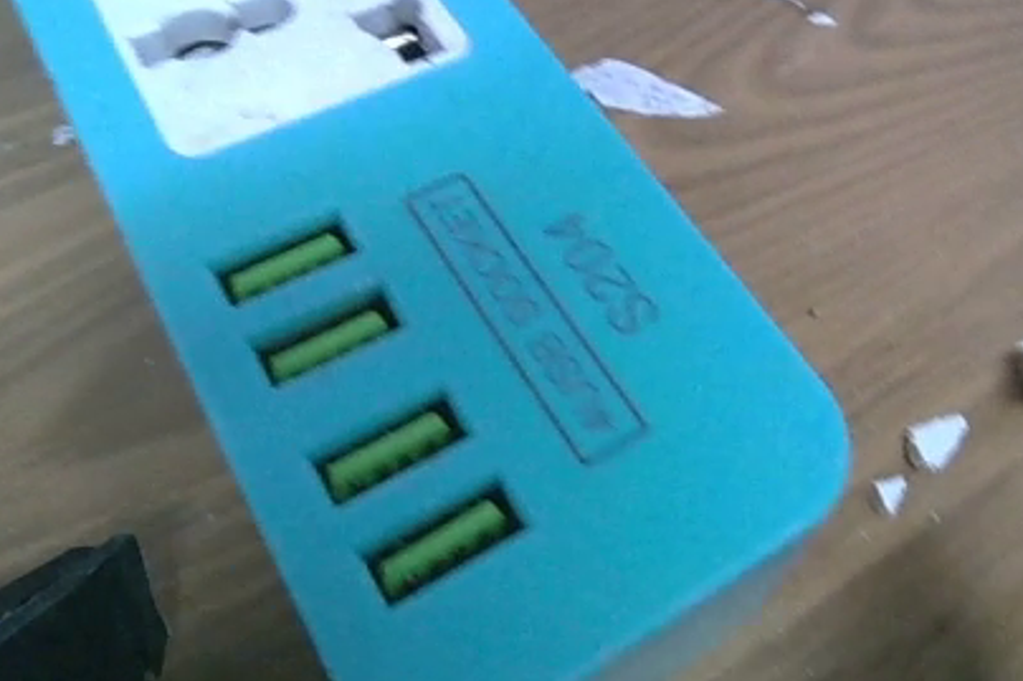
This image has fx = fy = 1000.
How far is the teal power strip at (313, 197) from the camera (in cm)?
10.1
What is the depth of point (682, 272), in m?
0.10
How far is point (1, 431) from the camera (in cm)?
11.2
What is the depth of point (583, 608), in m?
0.08
